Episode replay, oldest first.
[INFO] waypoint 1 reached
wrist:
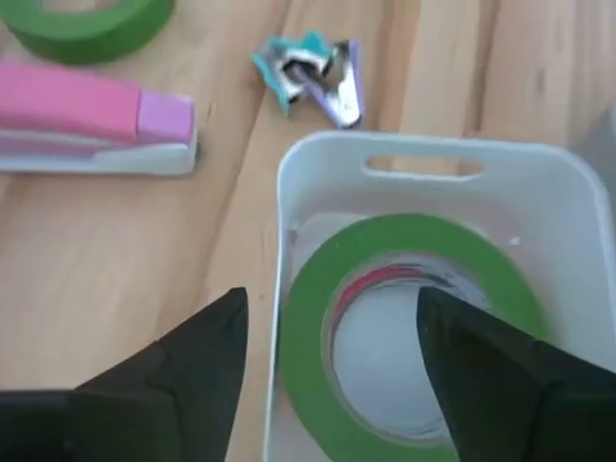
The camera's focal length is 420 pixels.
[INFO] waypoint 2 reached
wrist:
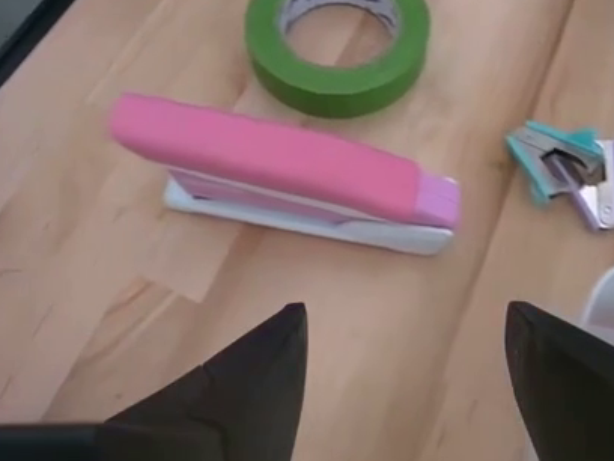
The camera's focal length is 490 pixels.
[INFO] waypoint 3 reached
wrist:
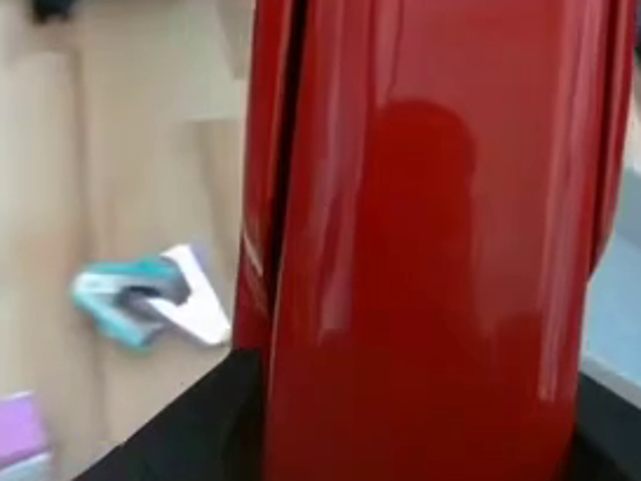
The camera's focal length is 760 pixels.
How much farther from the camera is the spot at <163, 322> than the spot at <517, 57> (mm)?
323 mm
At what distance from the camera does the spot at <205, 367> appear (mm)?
396 mm
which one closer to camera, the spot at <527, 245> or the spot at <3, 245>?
The spot at <527, 245>
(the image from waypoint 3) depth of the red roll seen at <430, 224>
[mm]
71 mm
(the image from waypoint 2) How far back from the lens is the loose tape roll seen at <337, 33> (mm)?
346 mm
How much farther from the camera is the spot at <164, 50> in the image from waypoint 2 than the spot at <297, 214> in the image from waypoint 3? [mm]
276 mm
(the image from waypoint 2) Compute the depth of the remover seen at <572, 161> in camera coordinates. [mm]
275 mm
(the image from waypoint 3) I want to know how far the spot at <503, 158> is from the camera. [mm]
70 mm
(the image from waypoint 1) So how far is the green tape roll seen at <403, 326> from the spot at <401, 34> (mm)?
206 mm
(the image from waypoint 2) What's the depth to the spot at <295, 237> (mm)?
291 mm
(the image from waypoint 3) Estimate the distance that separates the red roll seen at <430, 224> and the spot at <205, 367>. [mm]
340 mm
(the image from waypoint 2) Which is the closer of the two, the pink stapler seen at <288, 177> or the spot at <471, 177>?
The pink stapler seen at <288, 177>
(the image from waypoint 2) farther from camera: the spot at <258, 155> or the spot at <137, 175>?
The spot at <137, 175>
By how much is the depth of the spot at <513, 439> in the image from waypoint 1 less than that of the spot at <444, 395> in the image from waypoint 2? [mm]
183 mm
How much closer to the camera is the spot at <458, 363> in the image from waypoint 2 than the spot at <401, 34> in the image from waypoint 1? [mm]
44 mm
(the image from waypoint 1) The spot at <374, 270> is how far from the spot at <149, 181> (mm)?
151 mm
